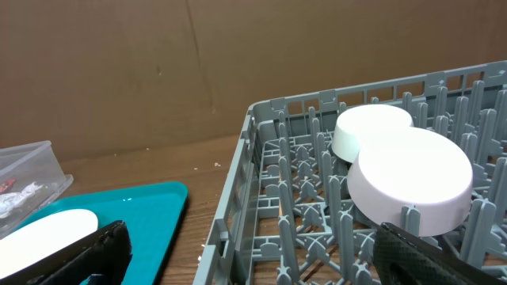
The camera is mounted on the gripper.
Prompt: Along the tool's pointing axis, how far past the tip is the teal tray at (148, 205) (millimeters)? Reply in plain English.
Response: About 286 millimeters, forward only.

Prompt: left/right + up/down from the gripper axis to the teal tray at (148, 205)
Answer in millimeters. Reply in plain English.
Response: It's 180 millimeters left and 215 millimeters down.

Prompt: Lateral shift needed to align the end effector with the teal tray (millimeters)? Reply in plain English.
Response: It's 180 millimeters left.

